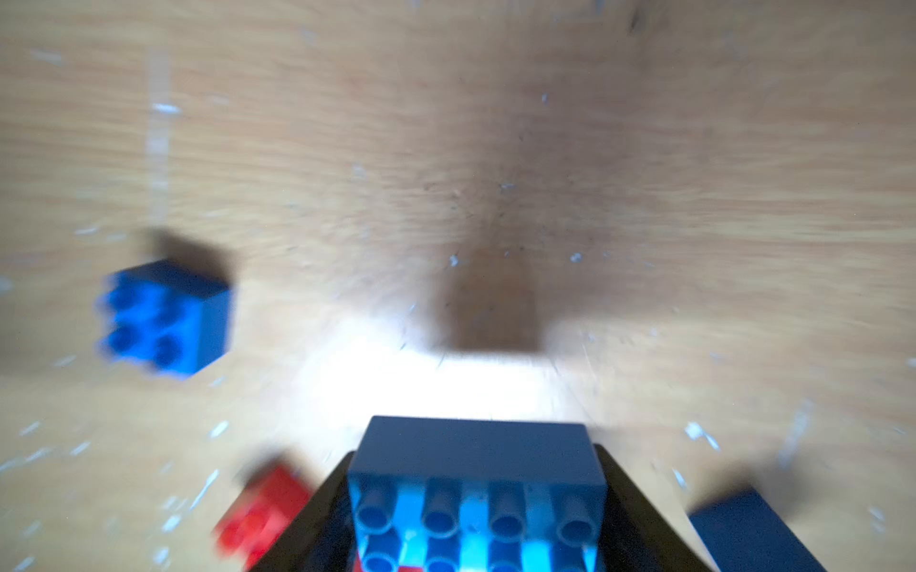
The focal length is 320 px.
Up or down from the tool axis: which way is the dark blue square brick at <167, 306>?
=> up
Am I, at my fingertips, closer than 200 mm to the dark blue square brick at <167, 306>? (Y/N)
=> Y
